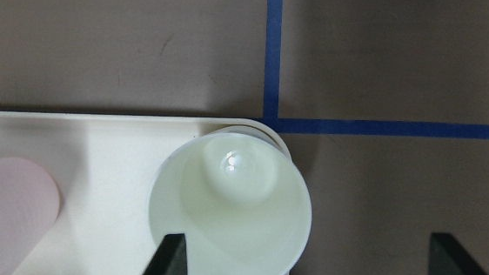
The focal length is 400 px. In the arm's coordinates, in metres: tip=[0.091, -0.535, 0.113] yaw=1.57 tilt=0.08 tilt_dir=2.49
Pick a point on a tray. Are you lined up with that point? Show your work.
Tray: at (103, 158)
Where the gripper would land: (303, 211)
Error right in the picture ≈ -0.125 m
Error up in the picture ≈ 0.015 m
Picture right, in the arm's axes = (cos(yaw), sin(yaw)) = (cos(1.57), sin(1.57)) = (0.001, 1.000)
Picture up, in the arm's axes = (-sin(yaw), cos(yaw)) = (-1.000, 0.001)
Move = error right × picture right + error up × picture up = -0.125 × (0.001, 1.000) + 0.015 × (-1.000, 0.001) = (-0.015, -0.125) m
New position = tip + move = (0.091, -0.535) + (-0.015, -0.125) = (0.076, -0.660) m
Distance to move = √((-0.015)² + (-0.125)²) = 0.126 m
Lined up (within 0.02 m)? 0.126 ≥ 0.02, so no
